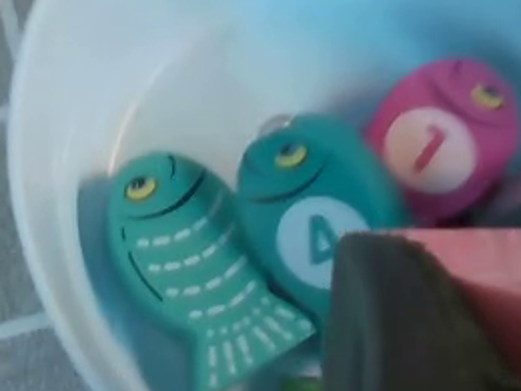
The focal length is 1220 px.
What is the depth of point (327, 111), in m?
0.22
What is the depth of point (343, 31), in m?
0.23
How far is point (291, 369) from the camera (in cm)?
20.0
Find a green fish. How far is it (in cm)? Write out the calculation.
Pixel: (187, 269)
Endpoints: (131, 164), (256, 369)
Size in the image = sqrt((256 - 131)^2 + (369 - 164)^2) = 240 px
Physical size: about 3.8 cm
Distance = focal length * physical size / size in the image = 1220 * 3.8 / 240 = 19.3 cm
